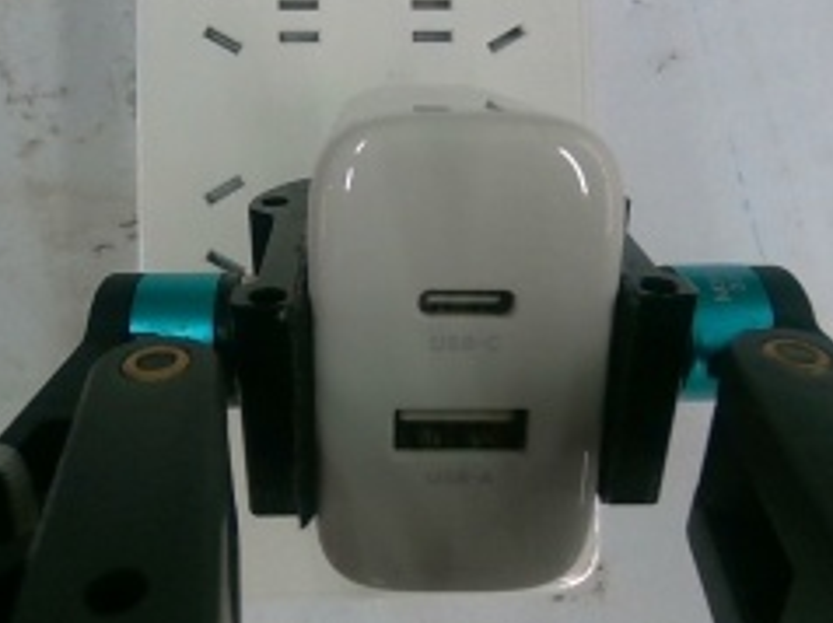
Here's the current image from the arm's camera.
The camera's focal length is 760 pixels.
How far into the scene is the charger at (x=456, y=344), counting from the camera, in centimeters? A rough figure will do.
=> 9
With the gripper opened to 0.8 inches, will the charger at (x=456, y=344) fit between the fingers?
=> no
